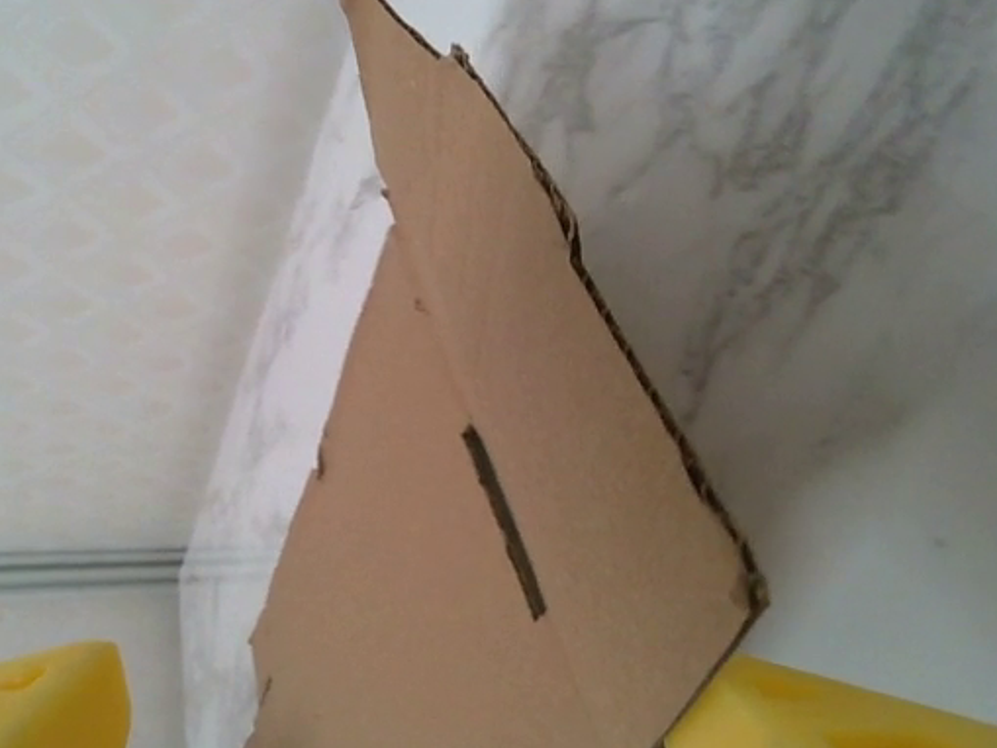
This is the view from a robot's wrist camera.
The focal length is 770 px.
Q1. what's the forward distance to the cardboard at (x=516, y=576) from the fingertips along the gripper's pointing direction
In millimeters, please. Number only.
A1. 93

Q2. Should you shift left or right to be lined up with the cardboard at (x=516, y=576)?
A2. right

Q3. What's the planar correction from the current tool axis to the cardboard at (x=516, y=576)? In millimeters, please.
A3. 31 right; 57 down

